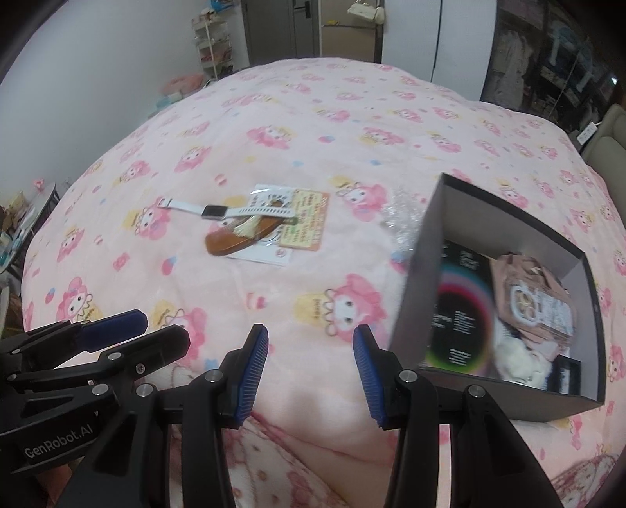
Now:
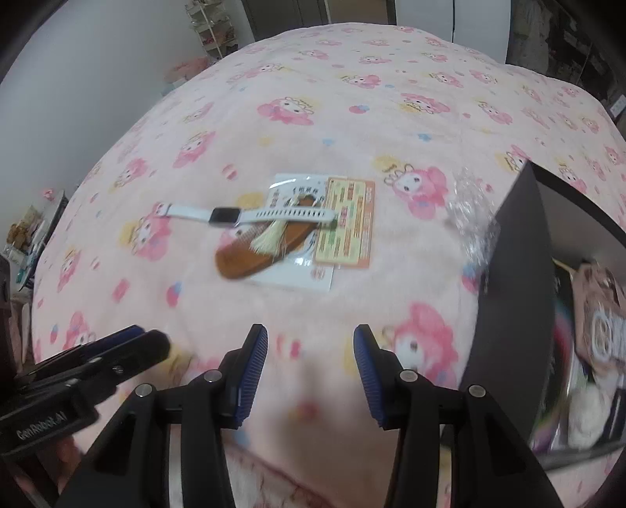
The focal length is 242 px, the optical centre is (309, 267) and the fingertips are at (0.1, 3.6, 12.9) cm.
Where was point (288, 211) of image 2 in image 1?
[263, 209]
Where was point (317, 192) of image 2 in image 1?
[285, 198]
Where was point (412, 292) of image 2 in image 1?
[349, 267]
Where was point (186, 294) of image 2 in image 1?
[179, 265]
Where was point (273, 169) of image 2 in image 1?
[254, 180]
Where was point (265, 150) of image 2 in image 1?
[249, 165]
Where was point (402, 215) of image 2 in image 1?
[347, 217]
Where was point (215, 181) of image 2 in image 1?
[209, 185]
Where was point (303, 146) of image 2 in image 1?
[279, 165]
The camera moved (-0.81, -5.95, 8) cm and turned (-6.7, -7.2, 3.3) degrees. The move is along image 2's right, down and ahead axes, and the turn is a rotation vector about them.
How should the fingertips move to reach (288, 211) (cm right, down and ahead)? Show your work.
Same point in image 1: (263, 209)
Lens distortion: small
Corrected for the turn = (263, 209) rotated by (6.7, 7.2, -3.3) degrees = (289, 181)
Disparity in y = 181 - 211 = -30 px
Pixels from centre = 181 - 267 = -86 px
Depth = (focal length × move down - pixels from centre × move ahead) / disparity = (242 × (-5.95) - (-86) × 8) / (-30) = (-1439.9 - (-688)) / (-30) = -751.9 / (-30) = 25.1 cm
Right of the camera ≈ -2.2 cm
Down from the camera ≈ -6.0 cm
Offset = (right, down, depth) - fingertips = (-2.2, -6.0, 25.1) - (0.1, 3.6, 12.9) = (-2.3, -9.6, 12.2) cm
Between the fingers? no
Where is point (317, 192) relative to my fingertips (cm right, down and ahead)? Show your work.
Same point in image 1: (285, 198)
Lens distortion: small
Corrected for the turn = (285, 198) rotated by (6.7, 7.2, -3.3) degrees = (310, 167)
Disparity in y = 167 - 192 = -25 px
Pixels from centre = 167 - 267 = -100 px
Depth = (focal length × move down - pixels from centre × move ahead) / disparity = (242 × (-5.95) - (-100) × 8) / (-25) = (-1439.9 - (-800)) / (-25) = -639.9 / (-25) = 25.6 cm
Right of the camera ≈ 0.9 cm
Down from the camera ≈ -8.3 cm
Offset = (right, down, depth) - fingertips = (0.9, -8.3, 25.6) - (0.1, 3.6, 12.9) = (0.8, -11.9, 12.7) cm
Between the fingers? no
